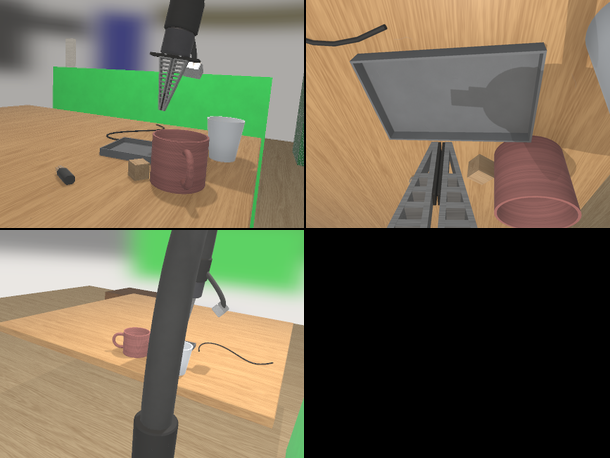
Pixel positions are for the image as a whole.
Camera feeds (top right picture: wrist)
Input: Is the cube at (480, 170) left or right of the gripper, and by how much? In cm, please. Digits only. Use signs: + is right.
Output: 4.0
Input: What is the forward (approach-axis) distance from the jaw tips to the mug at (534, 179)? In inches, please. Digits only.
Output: 1.4
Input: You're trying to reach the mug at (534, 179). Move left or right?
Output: right
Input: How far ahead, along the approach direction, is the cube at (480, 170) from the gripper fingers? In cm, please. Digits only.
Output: 8.3
